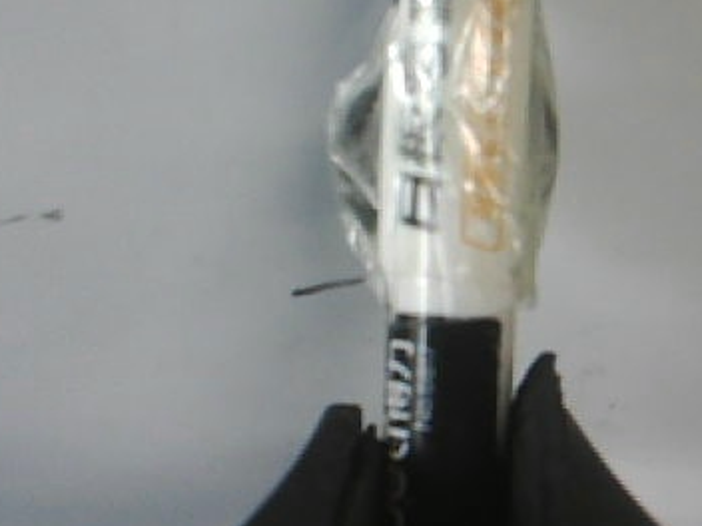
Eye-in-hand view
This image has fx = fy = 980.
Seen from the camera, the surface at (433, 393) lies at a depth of 10 centimeters.
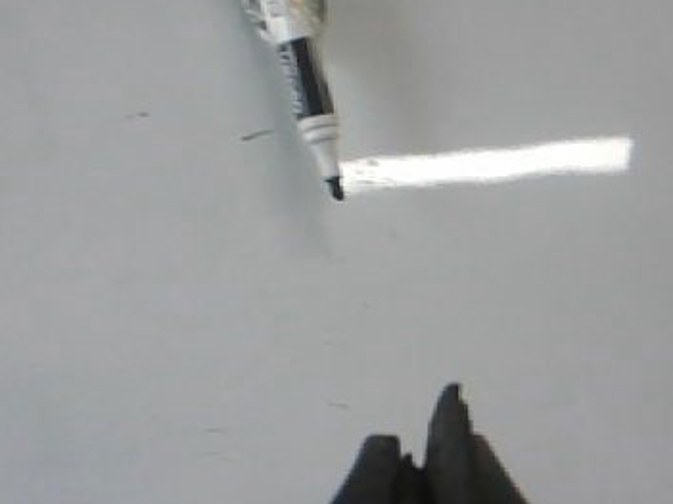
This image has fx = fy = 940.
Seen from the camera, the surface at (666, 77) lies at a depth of 37 centimeters.
